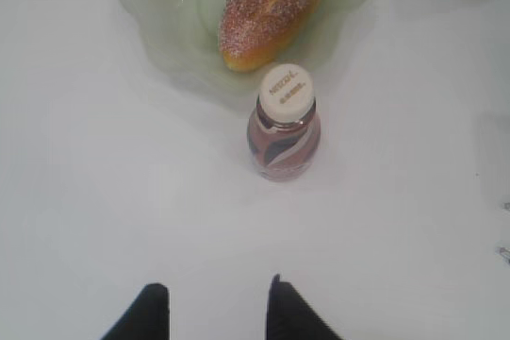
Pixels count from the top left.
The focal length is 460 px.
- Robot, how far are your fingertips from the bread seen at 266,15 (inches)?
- 12.7 inches.
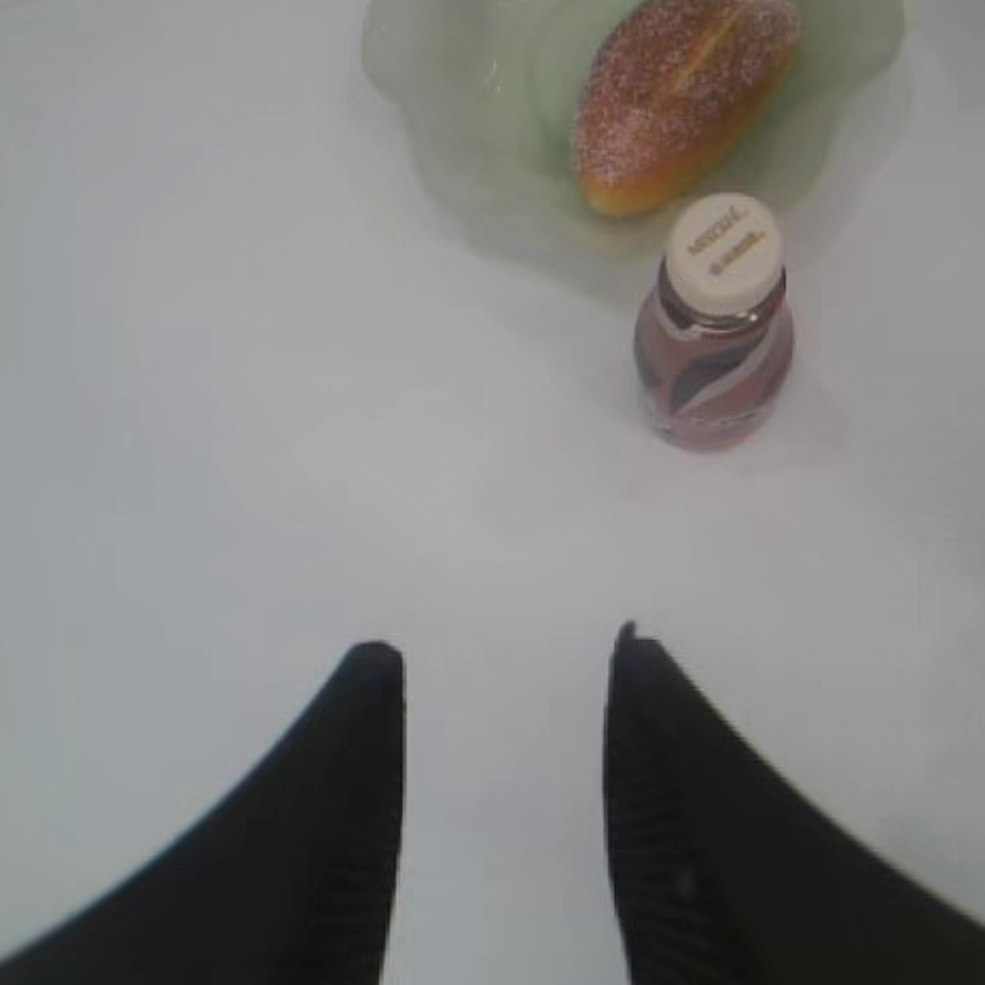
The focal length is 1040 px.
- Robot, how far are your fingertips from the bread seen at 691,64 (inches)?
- 13.6 inches.
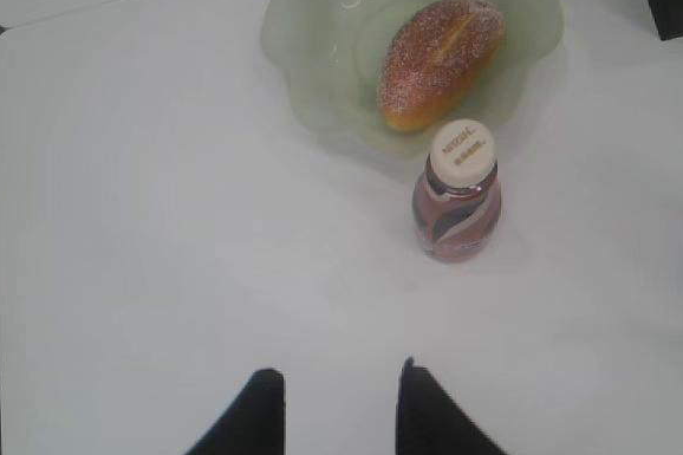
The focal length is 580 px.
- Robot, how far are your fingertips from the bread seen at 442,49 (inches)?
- 13.6 inches.
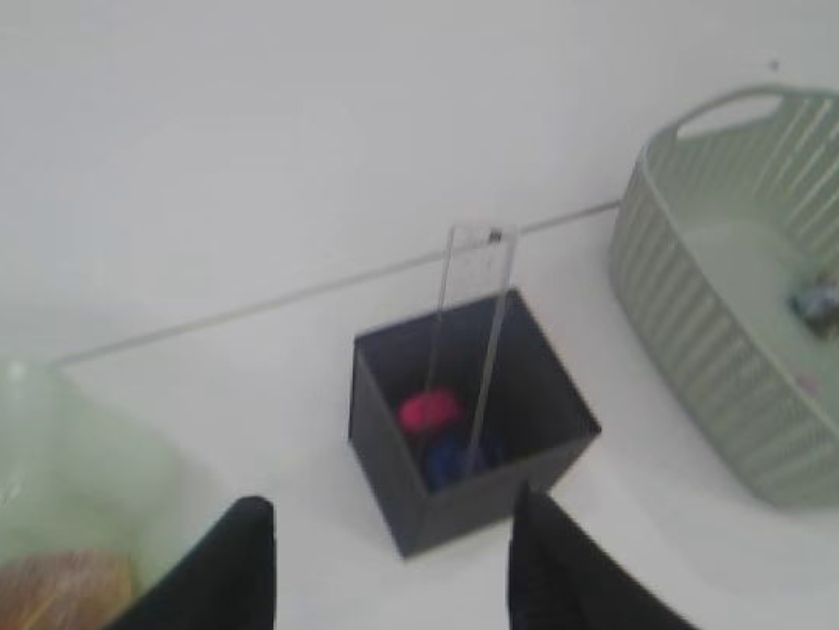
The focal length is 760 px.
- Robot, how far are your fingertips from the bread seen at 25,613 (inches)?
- 8.5 inches.
